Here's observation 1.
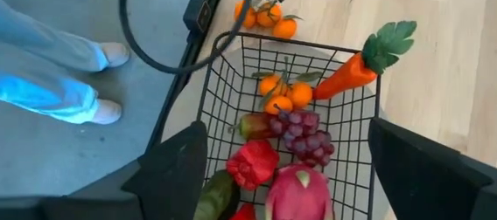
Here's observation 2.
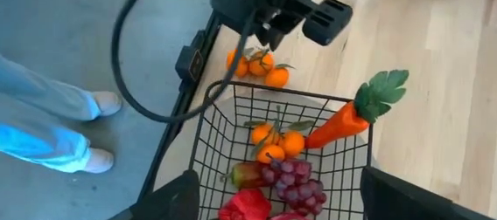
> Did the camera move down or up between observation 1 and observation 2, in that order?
up
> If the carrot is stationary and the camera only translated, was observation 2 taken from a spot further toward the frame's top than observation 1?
yes
